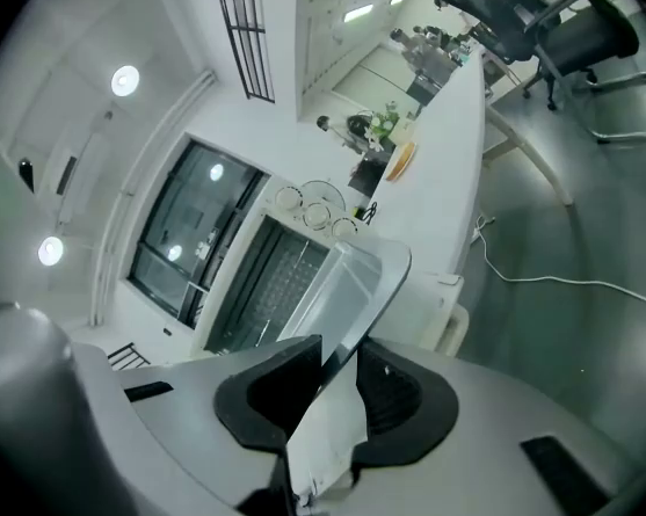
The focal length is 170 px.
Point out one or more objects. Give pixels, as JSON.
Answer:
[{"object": "wire rack", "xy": [274, 273]}]

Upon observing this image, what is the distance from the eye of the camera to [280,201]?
314 mm

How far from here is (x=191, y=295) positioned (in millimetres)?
3065

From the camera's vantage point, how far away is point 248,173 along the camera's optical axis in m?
3.113

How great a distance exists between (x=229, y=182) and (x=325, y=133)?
2.120m

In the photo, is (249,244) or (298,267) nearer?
(249,244)

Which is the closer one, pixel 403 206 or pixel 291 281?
pixel 403 206

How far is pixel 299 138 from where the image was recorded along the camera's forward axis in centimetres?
292.7

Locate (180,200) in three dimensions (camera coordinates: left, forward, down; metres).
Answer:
(3.019, 3.084, -1.185)

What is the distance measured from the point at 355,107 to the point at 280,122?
162.0 cm

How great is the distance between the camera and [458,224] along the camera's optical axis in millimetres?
164

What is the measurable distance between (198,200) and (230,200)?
763 mm

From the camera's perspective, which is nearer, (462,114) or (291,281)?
(462,114)

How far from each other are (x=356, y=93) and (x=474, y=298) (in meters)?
4.596

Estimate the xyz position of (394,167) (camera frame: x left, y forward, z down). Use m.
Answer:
(-0.209, 0.455, -0.268)

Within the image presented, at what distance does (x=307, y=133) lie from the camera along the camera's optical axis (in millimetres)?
2931

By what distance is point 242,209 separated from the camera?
315.2 centimetres

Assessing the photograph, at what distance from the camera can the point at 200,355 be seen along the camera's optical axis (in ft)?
0.991
